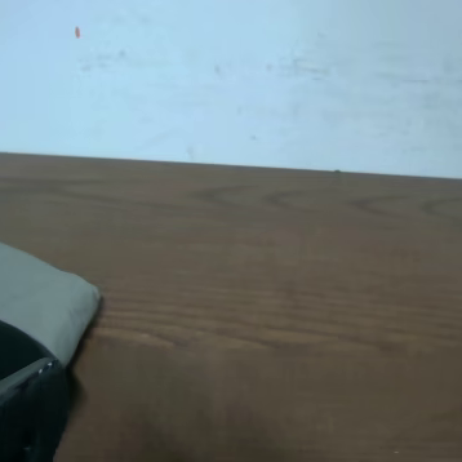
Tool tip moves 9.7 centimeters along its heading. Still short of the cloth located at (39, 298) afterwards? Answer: Yes.
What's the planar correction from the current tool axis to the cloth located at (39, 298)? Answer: 14.7 centimeters to the left; 9.2 centimeters down.
